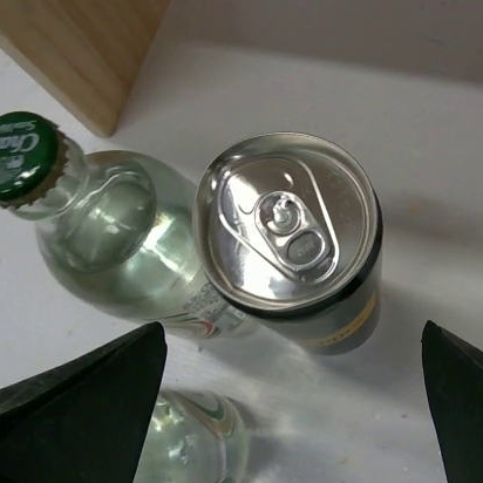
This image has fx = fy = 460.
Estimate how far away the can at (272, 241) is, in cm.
12.4
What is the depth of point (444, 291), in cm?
25.8
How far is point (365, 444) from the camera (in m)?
0.245
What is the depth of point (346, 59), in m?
0.304
